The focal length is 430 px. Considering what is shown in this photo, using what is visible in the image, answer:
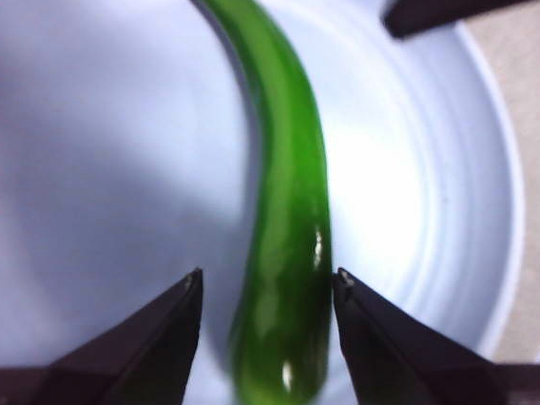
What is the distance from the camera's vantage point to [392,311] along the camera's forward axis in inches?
4.02

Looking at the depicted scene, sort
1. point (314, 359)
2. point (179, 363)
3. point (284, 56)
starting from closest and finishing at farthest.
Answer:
point (179, 363) < point (314, 359) < point (284, 56)

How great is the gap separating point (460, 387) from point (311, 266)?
9.4cm

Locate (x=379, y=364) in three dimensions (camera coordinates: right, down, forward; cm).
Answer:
(2.4, 3.5, 9.5)

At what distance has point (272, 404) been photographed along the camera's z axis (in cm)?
15.2

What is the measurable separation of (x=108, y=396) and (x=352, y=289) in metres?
0.065

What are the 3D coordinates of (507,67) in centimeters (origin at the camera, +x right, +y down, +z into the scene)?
(15.6, -8.9, 28.4)

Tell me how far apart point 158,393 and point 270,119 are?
12.5 cm

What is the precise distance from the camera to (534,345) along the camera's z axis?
0.255 m

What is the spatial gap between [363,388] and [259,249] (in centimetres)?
7.0

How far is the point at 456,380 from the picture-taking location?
6.6 cm

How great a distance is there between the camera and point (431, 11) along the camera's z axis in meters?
0.138

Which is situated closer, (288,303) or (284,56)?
(288,303)

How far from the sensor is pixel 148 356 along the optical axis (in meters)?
0.088

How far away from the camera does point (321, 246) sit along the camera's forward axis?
0.534 ft

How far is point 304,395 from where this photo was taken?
151 mm

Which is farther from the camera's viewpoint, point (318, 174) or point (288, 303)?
point (318, 174)
